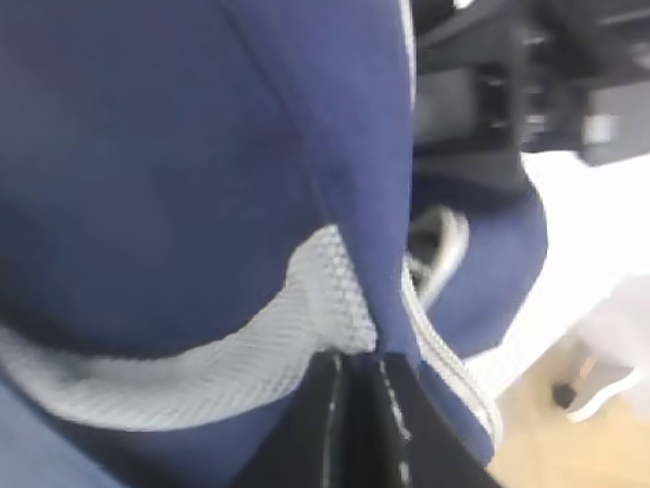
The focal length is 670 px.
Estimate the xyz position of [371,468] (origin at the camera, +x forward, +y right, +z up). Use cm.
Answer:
(9.7, 0.7, -3.2)

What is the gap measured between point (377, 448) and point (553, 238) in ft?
1.285

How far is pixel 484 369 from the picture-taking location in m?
0.411

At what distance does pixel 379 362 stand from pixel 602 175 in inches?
17.02

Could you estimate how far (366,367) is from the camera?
108 millimetres

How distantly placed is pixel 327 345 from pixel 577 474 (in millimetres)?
1453

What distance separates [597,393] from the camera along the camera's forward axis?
1340 mm

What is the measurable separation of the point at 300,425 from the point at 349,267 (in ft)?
0.094

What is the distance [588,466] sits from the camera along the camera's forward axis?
1.410 meters

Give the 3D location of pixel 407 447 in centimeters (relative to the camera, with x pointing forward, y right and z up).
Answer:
(8.5, 1.0, -2.5)

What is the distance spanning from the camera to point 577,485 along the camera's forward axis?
1.388 m

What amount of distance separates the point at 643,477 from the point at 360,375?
1.614 meters

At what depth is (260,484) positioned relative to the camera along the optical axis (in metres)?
0.078

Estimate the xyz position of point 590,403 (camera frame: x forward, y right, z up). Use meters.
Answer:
(1.340, 0.525, -0.315)

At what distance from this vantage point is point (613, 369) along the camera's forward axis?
4.457 ft

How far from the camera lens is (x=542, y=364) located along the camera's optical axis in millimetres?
1385

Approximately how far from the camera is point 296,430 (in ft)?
0.297

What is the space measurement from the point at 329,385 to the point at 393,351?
1.5cm

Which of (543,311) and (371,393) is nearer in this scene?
(371,393)
